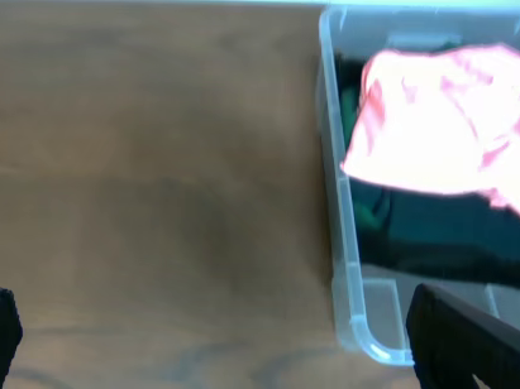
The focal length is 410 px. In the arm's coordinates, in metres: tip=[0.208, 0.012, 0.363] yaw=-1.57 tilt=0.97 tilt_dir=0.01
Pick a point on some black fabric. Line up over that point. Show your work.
Black fabric: at (451, 260)
Spot straight below the gripper: (207, 372)
Error right in the picture ≈ 0.233 m
Error up in the picture ≈ 0.093 m
Picture right, in the arm's axes = (cos(yaw), sin(yaw)) = (cos(-1.57), sin(-1.57)) = (0.001, -1.000)
Picture up, in the arm's axes = (-sin(yaw), cos(yaw)) = (1.000, 0.001)
Move = error right · picture right + error up · picture up = 0.233 · (0.001, -1.000) + 0.093 · (1.000, 0.001) = (0.093, -0.233) m
New position = tip + move = (0.208, 0.012) + (0.093, -0.233) = (0.301, -0.221) m
Distance to move = √(0.093² + (-0.233)²) = 0.251 m
Lined up before the move (within 0.02 m)? 0.251 ≥ 0.02, so no
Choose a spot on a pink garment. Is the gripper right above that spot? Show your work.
Pink garment: at (473, 125)
Spot straight below the gripper: (207, 372)
Error right in the picture ≈ 0.223 m
Error up in the picture ≈ 0.177 m
Picture right, in the arm's axes = (cos(yaw), sin(yaw)) = (cos(-1.57), sin(-1.57)) = (0.001, -1.000)
Picture up, in the arm's axes = (-sin(yaw), cos(yaw)) = (1.000, 0.001)
Move = error right · picture right + error up · picture up = 0.223 · (0.001, -1.000) + 0.177 · (1.000, 0.001) = (0.177, -0.223) m
New position = tip + move = (0.208, 0.012) + (0.177, -0.223) = (0.385, -0.211) m
Distance to move = √(0.177² + (-0.223)²) = 0.285 m
Lined up (within 0.02 m)? 0.285 ≥ 0.02, so no
